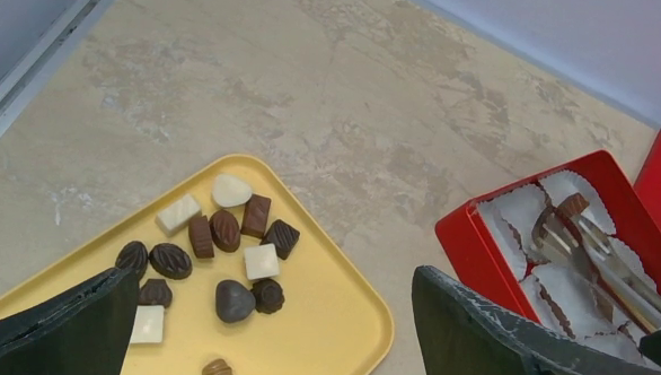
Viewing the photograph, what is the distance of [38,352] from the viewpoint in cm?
8.6

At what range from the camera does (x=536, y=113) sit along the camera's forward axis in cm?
60.9

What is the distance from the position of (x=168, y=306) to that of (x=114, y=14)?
0.988 ft

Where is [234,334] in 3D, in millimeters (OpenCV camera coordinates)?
(-77, 117, 378)

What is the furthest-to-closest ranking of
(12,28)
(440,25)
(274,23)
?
(440,25), (274,23), (12,28)

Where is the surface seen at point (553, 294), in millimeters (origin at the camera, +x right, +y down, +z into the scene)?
(215, 104, 481)

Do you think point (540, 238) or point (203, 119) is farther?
point (540, 238)

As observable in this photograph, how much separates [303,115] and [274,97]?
0.035 m

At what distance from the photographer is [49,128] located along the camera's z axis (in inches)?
15.74

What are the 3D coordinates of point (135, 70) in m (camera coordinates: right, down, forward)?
(-0.186, -0.111, 0.451)

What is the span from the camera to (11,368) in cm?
7.8

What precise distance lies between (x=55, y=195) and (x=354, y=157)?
274 millimetres

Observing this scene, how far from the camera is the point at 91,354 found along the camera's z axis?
11.0cm

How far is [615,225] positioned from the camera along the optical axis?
0.535m

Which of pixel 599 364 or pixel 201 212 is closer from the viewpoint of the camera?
pixel 599 364

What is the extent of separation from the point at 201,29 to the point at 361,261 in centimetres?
28.7

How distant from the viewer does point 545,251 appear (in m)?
0.497

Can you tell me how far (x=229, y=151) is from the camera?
44.7 cm

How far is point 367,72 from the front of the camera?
1.795 feet

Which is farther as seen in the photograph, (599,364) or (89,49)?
(89,49)

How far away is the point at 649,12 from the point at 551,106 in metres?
0.143

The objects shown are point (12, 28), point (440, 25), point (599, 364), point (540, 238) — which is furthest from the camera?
point (440, 25)

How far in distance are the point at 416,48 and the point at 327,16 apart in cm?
11.4
